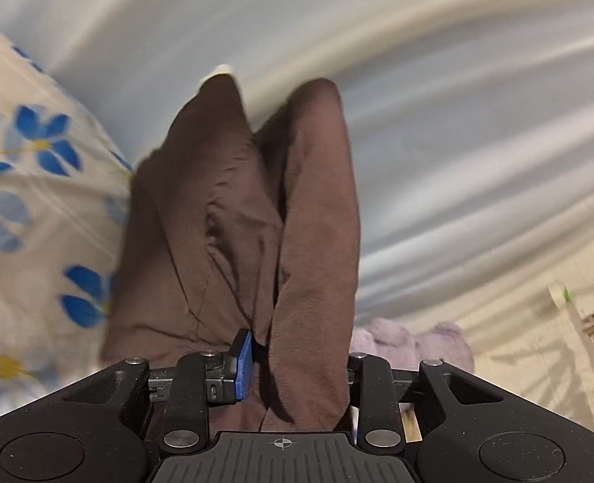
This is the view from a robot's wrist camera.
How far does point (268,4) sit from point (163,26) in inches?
5.6
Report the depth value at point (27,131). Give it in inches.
10.0
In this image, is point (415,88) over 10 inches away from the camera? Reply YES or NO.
YES
